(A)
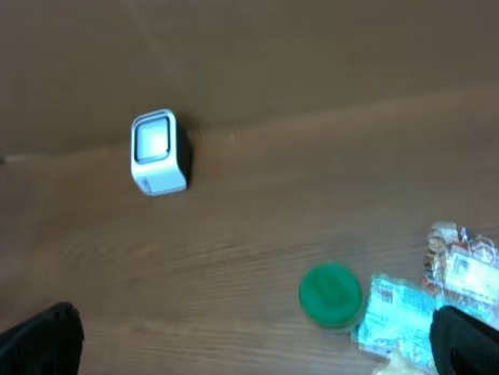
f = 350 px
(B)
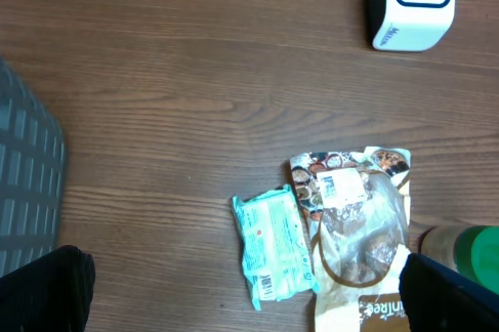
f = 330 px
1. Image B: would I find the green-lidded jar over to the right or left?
Right.
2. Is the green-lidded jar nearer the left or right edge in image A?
Right.
